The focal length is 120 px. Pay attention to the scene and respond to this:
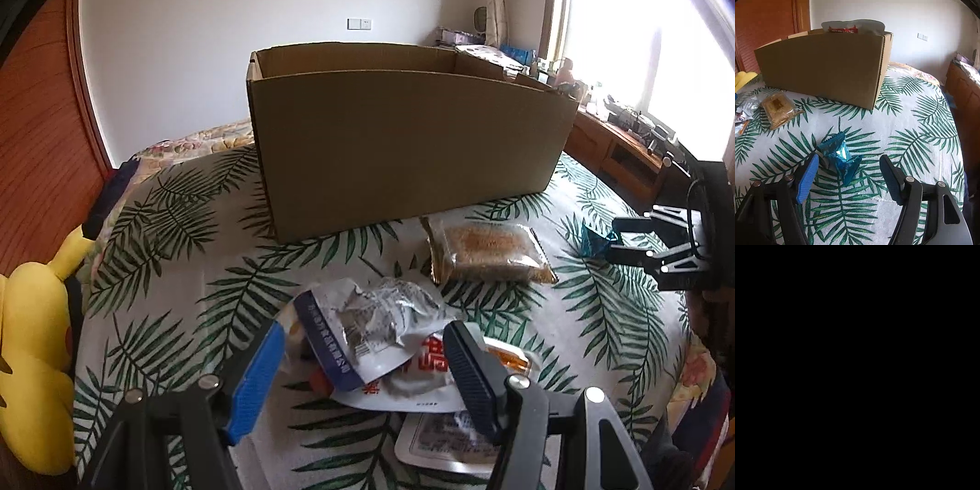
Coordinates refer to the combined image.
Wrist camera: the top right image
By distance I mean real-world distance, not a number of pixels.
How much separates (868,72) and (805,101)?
13.4 centimetres

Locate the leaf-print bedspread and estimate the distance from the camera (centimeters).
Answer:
[908,120], 19.2 centimeters

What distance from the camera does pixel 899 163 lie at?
13.8 cm

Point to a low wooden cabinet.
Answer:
(972, 105)

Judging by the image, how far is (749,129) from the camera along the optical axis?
15.1 cm

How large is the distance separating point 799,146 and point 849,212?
10.8cm

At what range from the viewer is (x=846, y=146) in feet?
0.457

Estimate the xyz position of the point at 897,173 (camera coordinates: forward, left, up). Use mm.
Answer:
(81, -33, -40)

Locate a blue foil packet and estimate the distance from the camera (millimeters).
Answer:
(840, 156), 121 millimeters

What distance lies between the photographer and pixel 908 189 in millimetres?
66

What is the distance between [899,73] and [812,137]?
30.9cm

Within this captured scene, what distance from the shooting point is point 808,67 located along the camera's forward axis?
16.8 cm

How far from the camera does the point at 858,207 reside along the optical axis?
100mm

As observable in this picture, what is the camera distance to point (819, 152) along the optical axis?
0.464 feet

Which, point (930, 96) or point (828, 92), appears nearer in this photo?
point (828, 92)

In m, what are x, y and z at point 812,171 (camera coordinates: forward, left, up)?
(0.092, 0.039, -0.044)

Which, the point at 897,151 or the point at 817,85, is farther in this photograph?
the point at 817,85

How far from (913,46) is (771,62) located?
2.002 m

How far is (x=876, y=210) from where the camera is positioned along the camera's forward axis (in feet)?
0.323

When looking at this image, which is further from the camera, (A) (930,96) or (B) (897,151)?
(A) (930,96)
